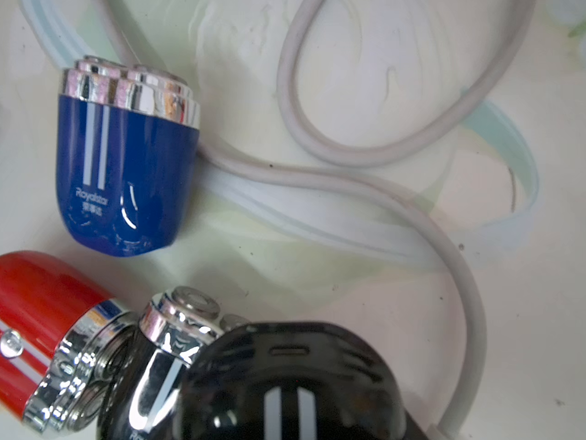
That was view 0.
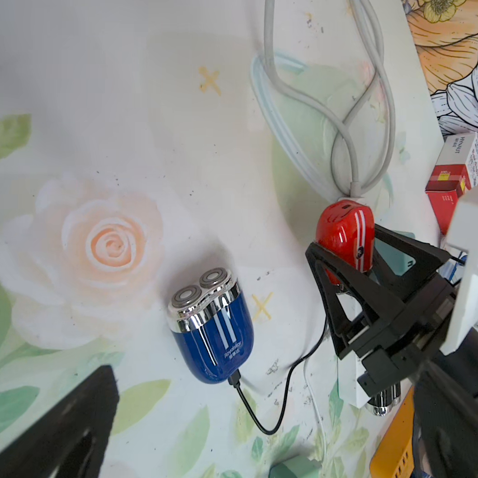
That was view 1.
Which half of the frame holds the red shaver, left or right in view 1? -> right
